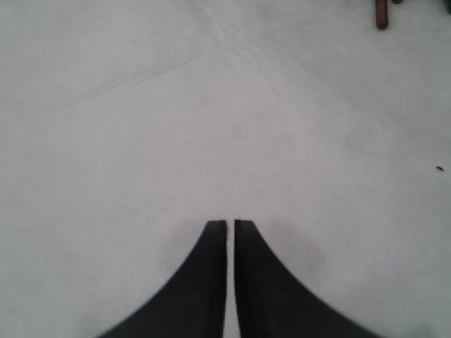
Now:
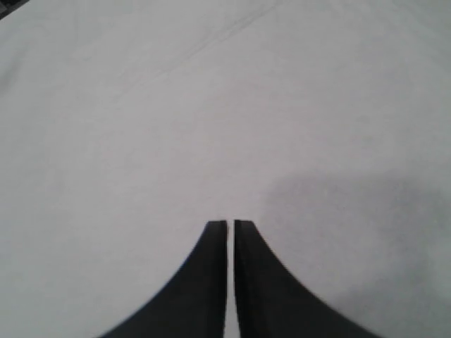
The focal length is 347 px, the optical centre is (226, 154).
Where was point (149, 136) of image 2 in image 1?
[36, 172]
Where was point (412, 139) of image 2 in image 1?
[290, 197]
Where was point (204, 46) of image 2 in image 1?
[111, 87]
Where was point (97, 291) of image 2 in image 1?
out of view
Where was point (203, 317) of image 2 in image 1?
on the gripper
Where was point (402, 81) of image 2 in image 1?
[285, 145]
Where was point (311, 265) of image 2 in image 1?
hidden
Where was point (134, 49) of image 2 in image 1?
[32, 78]
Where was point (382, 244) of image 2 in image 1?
hidden
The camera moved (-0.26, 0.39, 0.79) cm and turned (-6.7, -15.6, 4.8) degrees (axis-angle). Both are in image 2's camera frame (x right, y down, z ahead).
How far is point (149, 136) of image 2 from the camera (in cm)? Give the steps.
In image 1: (36, 172)
Lens distortion: small
Corrected for the turn = (36, 172) rotated by (6.7, 15.6, -4.8) degrees = (146, 142)
Shift in y = 142 − 136 = 6 px, too small to triangulate
Depth ≈ 25.2 cm
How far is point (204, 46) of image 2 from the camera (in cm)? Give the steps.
In image 1: (111, 87)
Lens distortion: small
Corrected for the turn = (111, 87) rotated by (6.7, 15.6, -4.8) degrees = (201, 54)
Shift in y = 54 − 46 = 8 px, too small to triangulate
Depth ≈ 27.7 cm
